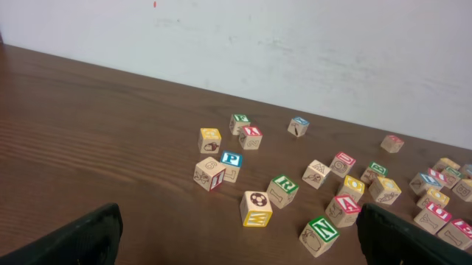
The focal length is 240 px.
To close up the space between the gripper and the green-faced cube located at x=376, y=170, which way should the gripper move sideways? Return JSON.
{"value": "right"}
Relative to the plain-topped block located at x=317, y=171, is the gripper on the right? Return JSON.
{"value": false}
